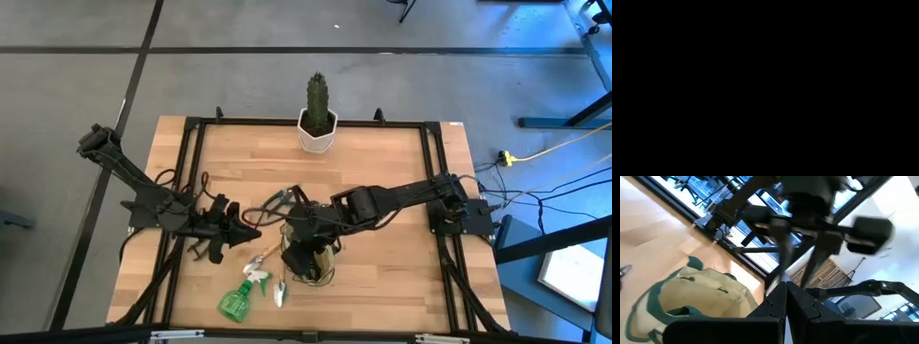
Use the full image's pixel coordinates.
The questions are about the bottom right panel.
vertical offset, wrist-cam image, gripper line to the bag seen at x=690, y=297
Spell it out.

Down ten centimetres

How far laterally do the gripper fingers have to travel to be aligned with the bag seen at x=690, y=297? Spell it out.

Left sixteen centimetres

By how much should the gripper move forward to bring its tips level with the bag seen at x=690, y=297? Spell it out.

Fourteen centimetres

